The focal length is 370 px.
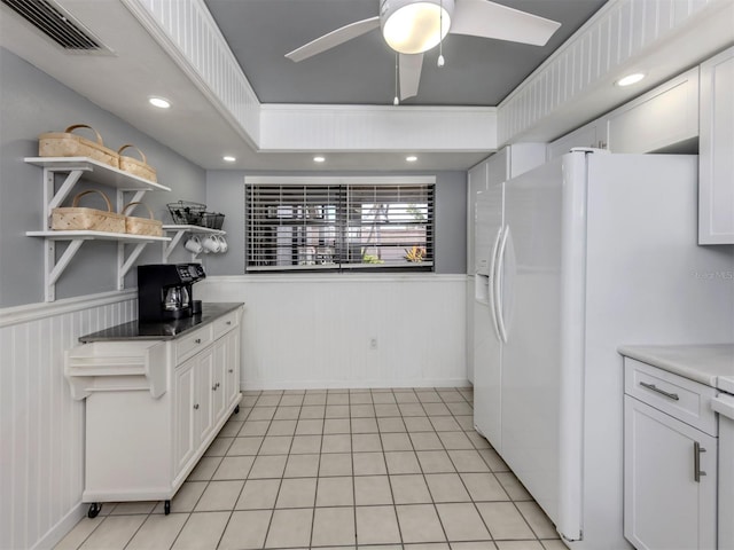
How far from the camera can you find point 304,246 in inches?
149

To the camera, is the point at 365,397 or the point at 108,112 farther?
the point at 365,397

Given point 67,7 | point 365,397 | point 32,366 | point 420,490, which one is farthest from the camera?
point 365,397

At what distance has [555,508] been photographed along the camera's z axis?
171 cm

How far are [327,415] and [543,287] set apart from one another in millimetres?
2110

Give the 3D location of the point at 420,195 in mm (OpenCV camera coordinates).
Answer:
(555, -829, 3842)

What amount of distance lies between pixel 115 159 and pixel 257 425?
2.12m

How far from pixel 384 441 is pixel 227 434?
3.89ft

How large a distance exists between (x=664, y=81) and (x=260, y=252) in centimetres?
329

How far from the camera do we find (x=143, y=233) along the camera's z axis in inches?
81.0

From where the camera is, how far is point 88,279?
202cm

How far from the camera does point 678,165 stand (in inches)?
65.1

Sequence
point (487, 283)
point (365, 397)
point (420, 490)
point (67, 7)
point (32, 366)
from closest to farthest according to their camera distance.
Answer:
point (67, 7) → point (32, 366) → point (420, 490) → point (487, 283) → point (365, 397)

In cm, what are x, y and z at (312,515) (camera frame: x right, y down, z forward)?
(-28, 125, 193)

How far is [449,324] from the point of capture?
381 cm

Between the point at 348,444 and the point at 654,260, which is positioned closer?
the point at 654,260

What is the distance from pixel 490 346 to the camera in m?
2.44

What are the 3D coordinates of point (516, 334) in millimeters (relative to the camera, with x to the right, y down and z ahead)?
(836, 330, 2062)

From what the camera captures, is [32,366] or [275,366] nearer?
[32,366]

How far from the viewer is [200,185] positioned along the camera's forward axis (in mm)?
3545

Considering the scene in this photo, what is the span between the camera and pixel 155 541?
69.4 inches

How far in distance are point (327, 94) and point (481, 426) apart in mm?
2677

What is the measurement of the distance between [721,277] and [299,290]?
3073 mm
